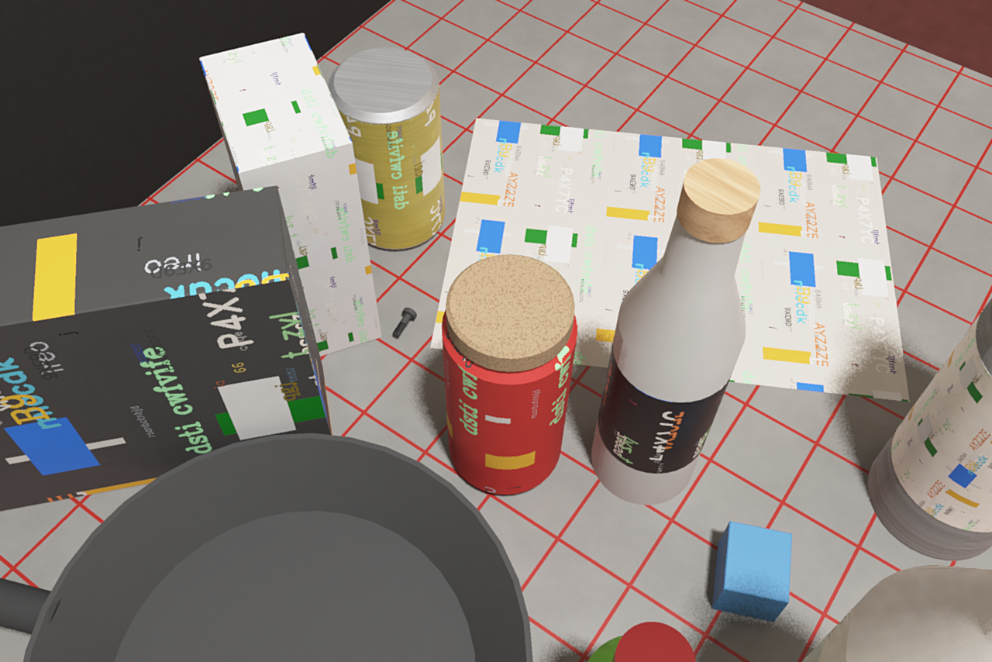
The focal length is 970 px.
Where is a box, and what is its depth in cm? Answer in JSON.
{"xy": [308, 173], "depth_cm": 48.1}
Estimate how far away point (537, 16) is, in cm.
80.1
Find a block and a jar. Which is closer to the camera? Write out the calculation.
Block: pixel (752, 571), depth ~ 49.8 cm
Jar: pixel (508, 370), depth ~ 44.6 cm
Comparison: 44.6 < 49.8
Closer to the camera: jar
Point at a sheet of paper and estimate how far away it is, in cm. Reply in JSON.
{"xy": [625, 221], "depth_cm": 67.4}
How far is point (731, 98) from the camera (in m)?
0.747
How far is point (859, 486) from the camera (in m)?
0.561
